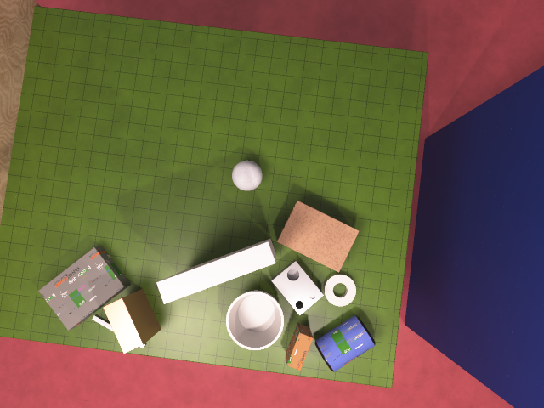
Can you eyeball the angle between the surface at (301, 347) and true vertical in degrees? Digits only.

90

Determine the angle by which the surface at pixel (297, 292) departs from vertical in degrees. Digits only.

90

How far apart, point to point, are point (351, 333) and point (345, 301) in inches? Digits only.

3.0

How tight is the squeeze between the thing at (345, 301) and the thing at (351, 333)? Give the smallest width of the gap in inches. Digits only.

1.1

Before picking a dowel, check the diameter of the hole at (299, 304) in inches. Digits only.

0.7

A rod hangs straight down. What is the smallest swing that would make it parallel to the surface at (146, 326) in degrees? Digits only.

0

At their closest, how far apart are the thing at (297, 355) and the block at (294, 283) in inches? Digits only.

0.9

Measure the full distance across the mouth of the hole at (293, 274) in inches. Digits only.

1.0

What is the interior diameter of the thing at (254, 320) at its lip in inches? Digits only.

4.2

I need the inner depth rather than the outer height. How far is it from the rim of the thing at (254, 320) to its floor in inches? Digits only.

3.3

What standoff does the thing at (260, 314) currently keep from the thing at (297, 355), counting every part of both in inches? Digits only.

1.3

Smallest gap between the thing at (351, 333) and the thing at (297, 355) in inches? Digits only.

0.6

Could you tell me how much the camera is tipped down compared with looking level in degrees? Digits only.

87

